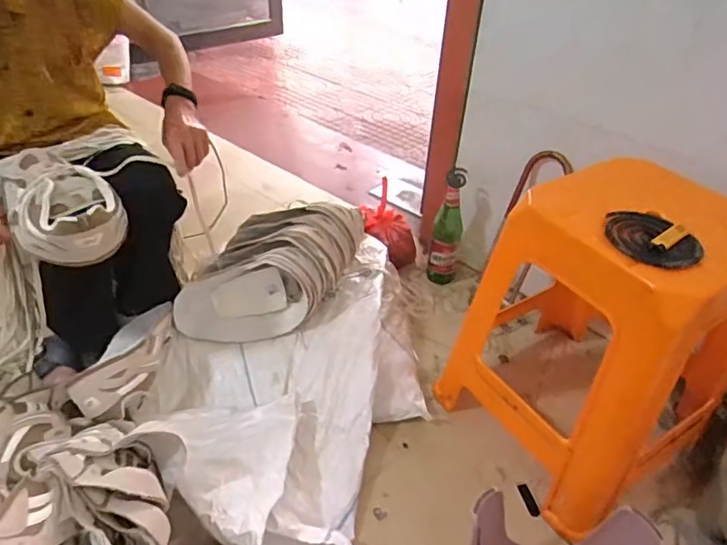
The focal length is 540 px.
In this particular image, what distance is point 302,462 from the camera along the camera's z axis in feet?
3.099

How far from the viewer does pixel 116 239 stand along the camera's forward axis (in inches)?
34.15

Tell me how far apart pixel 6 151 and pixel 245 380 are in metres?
0.619

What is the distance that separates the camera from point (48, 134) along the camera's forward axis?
3.389 feet

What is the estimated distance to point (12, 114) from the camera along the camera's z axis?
38.51 inches

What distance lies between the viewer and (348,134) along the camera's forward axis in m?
2.190

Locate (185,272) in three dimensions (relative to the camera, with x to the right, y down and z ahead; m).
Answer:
(-0.425, 0.001, 1.284)

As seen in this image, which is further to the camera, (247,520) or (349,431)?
(349,431)

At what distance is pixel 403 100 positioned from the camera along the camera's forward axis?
2.489m

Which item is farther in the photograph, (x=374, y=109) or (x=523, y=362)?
(x=374, y=109)

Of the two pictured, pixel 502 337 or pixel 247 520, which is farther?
pixel 502 337

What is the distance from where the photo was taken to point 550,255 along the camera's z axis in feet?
2.478

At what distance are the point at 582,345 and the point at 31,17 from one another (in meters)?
1.287

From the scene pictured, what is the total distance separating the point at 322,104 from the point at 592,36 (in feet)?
4.856

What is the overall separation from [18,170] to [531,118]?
1019 mm

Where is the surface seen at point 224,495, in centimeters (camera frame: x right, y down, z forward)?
(-21.7, 34.7, 83.7)

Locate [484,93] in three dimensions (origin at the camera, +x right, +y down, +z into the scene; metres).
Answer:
(0.267, -0.397, 1.189)

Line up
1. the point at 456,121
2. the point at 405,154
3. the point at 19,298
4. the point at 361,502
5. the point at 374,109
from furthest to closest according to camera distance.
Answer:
the point at 374,109 → the point at 405,154 → the point at 456,121 → the point at 19,298 → the point at 361,502

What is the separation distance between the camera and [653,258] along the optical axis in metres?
0.681

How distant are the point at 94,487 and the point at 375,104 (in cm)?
205.4

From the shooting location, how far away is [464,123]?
124.0 cm

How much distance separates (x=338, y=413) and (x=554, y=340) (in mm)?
588

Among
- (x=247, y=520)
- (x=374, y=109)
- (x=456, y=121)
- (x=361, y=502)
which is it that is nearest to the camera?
(x=247, y=520)
